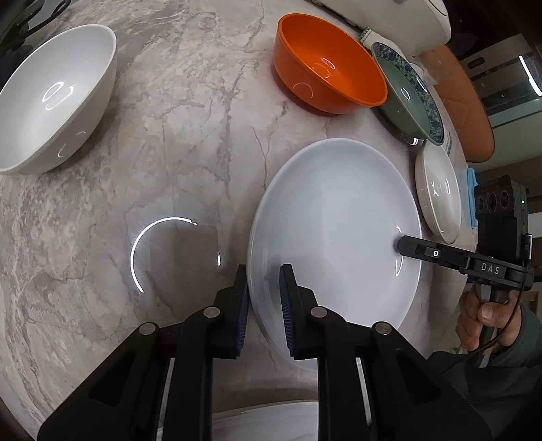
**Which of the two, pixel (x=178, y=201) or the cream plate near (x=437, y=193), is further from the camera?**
The cream plate near (x=437, y=193)

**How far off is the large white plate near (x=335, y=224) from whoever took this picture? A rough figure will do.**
Approximately 0.16 m

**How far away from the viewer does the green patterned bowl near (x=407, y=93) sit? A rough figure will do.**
Approximately 0.22 m

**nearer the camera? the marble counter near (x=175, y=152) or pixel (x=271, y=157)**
The marble counter near (x=175, y=152)

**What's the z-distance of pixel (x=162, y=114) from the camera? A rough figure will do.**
Approximately 0.12 m

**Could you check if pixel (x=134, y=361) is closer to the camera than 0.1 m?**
Yep

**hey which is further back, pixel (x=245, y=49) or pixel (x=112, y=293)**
Pixel (x=245, y=49)

